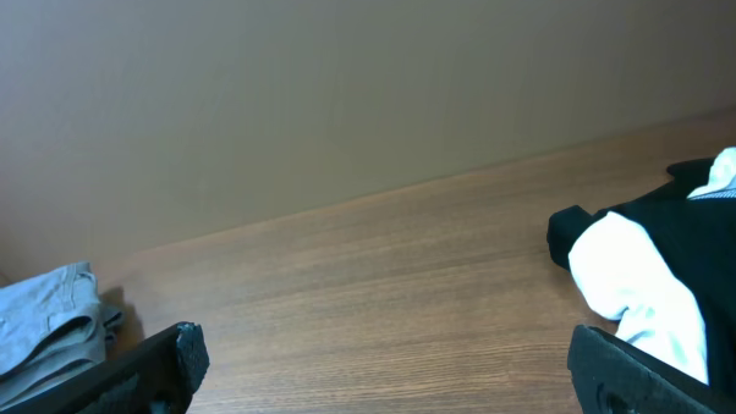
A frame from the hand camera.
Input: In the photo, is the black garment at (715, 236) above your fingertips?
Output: Yes.
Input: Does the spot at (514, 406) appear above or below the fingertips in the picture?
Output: Below.
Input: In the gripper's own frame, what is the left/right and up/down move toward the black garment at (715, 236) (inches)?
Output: right 10.5 / down 3.6
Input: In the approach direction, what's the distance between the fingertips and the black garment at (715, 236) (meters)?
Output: 0.208
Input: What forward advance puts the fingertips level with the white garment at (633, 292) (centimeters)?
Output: 15.9
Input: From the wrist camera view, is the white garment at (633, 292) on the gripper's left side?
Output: No.
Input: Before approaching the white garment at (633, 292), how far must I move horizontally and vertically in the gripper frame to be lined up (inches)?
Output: right 6.9 / down 4.3
